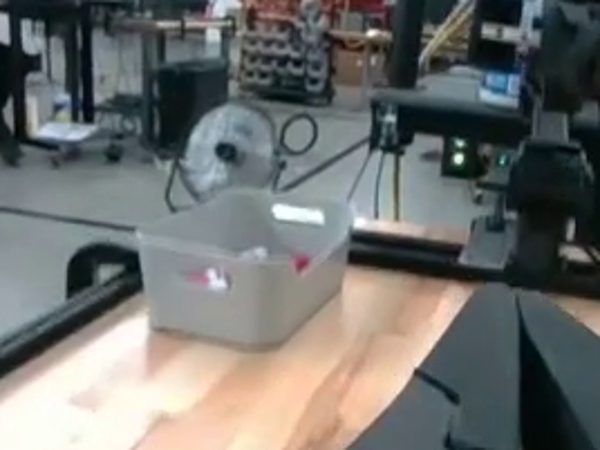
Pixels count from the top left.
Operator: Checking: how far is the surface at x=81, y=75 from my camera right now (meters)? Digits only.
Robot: 4.303
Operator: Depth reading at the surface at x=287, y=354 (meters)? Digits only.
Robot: 0.515
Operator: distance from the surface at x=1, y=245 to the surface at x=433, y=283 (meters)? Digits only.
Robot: 2.486
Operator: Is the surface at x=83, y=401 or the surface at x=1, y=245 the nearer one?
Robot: surface at x=83, y=401
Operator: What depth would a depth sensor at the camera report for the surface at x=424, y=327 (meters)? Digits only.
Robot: 0.533
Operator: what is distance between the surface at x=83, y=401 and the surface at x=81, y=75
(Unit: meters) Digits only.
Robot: 4.069
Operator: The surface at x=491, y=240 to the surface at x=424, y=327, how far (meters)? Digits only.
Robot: 0.186
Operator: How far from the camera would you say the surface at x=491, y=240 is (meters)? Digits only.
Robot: 0.682
